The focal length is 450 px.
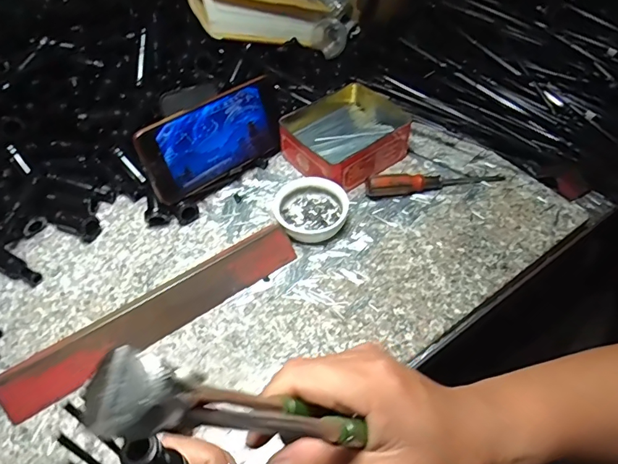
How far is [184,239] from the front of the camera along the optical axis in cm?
45.9

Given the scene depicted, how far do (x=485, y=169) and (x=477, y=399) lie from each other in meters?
0.332

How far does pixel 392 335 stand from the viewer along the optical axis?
0.385 meters

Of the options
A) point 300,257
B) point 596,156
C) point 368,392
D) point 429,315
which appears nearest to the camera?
point 368,392

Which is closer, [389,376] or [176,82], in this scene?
[389,376]

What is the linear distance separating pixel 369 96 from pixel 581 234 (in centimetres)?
27.9

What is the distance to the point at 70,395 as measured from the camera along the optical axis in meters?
0.360

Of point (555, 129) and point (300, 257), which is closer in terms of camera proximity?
point (300, 257)

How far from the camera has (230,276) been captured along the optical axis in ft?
1.343

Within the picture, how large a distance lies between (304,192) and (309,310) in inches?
5.25

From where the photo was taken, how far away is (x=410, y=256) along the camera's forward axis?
437 mm

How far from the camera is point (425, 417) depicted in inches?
8.02

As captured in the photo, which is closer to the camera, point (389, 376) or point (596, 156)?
point (389, 376)

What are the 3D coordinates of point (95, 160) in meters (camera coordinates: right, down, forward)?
(-0.234, -0.078, 0.497)

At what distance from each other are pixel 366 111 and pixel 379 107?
2.5cm

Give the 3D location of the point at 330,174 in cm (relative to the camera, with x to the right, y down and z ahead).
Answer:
(2.2, -5.9, 46.4)

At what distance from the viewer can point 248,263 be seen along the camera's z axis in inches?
16.43

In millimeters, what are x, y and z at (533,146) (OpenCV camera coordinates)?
(251, -95, 507)

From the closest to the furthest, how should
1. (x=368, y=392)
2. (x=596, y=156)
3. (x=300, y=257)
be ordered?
(x=368, y=392), (x=300, y=257), (x=596, y=156)

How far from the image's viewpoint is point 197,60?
52.5cm

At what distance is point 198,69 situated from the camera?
52.4cm

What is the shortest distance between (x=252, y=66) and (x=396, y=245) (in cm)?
28.3

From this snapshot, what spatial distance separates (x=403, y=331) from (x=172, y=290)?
201 millimetres
